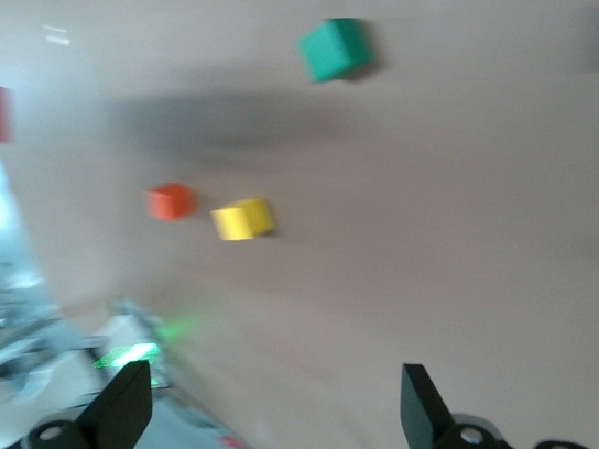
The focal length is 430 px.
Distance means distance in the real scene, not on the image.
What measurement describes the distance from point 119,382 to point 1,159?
1.583 m

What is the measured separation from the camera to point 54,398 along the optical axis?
3.275ft

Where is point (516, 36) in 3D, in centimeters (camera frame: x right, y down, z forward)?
(19.3, -16.7, 36.9)

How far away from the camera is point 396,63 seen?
1.470 ft

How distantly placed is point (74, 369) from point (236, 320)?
484 mm

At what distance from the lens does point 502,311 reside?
1.560 ft

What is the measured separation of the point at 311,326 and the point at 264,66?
1.337 feet

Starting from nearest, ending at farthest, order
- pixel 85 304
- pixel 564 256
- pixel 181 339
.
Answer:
pixel 564 256 → pixel 181 339 → pixel 85 304

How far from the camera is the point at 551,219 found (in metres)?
0.407

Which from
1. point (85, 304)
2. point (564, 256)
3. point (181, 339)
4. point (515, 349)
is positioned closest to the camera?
point (564, 256)

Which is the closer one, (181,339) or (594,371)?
(594,371)

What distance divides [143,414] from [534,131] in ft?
1.294

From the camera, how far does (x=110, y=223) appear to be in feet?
3.436

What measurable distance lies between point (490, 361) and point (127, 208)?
0.792 metres

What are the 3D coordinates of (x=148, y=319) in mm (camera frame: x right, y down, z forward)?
(-394, 248, 1118)

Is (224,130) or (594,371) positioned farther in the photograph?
(224,130)

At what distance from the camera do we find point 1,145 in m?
1.351

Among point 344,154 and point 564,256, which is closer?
point 564,256

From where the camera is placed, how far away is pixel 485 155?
1.393 ft

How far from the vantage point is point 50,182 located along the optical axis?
1.200m

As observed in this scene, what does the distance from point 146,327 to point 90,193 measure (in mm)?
378

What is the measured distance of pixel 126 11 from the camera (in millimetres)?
707

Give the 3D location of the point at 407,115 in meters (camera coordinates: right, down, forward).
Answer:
(0.119, -0.120, 0.461)
